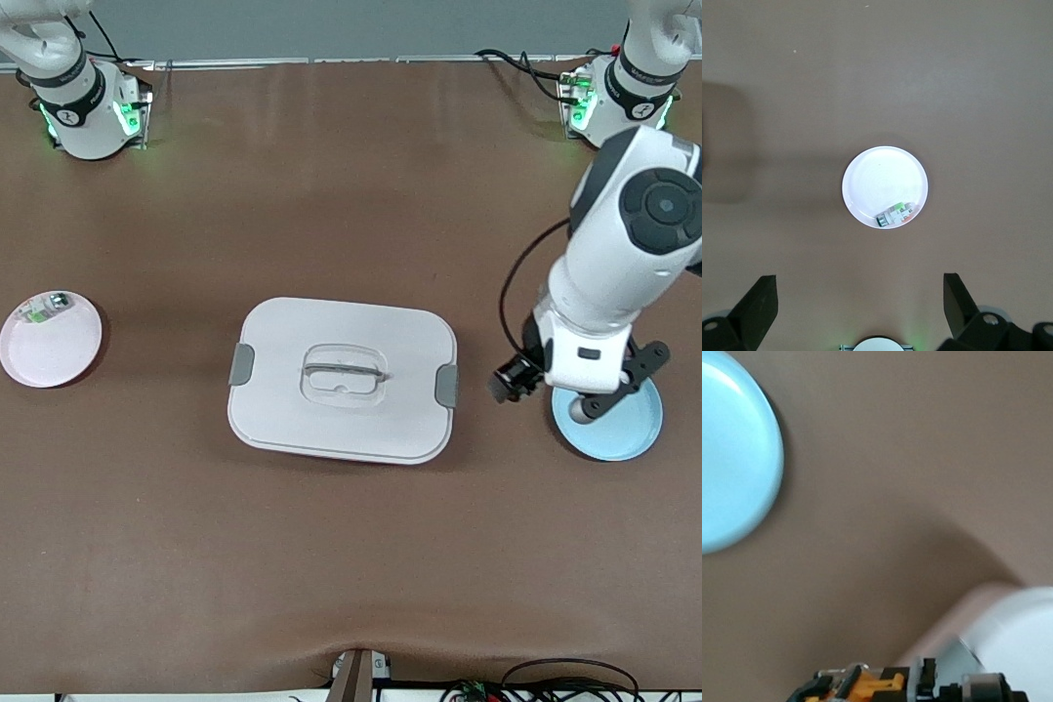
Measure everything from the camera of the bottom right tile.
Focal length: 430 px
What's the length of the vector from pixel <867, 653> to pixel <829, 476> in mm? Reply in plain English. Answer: About 185 millimeters.
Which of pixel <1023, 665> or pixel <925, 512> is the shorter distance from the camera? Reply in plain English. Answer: It looks like pixel <1023, 665> is nearer.
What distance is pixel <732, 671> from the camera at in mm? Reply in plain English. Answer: 448 millimeters from the camera.
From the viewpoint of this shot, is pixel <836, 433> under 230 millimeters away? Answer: no
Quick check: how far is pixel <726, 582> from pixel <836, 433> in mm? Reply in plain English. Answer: About 181 millimeters, straight-line.
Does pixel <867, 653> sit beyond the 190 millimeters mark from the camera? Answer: yes
